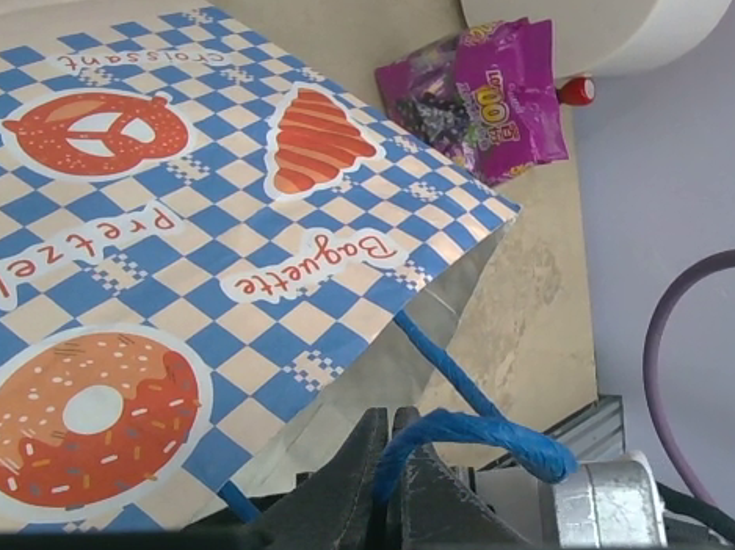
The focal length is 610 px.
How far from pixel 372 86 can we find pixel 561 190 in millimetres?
346

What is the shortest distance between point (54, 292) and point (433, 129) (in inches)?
17.54

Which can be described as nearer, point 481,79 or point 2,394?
point 2,394

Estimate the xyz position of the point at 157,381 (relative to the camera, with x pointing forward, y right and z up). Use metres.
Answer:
(0.144, -0.048, -0.025)

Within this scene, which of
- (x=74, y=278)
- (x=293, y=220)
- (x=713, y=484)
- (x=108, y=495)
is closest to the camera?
(x=108, y=495)

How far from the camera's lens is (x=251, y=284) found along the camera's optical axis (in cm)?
17.1

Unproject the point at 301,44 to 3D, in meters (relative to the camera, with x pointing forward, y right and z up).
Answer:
(0.548, -0.056, 0.199)

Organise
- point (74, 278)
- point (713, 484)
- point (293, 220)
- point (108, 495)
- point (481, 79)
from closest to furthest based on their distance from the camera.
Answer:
point (108, 495) < point (74, 278) < point (293, 220) < point (481, 79) < point (713, 484)

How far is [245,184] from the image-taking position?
203 mm

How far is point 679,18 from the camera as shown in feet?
1.82

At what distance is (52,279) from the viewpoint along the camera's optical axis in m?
0.16

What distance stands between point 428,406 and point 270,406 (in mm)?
508

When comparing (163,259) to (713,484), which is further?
(713,484)

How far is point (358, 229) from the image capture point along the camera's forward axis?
0.20 m

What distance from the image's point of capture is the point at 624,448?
0.91m

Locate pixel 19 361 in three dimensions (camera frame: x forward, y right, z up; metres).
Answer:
(0.145, -0.079, -0.020)

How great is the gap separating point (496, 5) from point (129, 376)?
60.6cm

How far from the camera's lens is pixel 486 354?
2.302ft

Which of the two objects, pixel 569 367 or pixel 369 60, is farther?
pixel 569 367

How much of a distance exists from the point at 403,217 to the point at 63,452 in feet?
0.40

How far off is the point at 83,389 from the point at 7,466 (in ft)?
0.07

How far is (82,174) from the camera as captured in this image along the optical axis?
192 millimetres

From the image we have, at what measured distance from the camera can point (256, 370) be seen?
5.93 inches
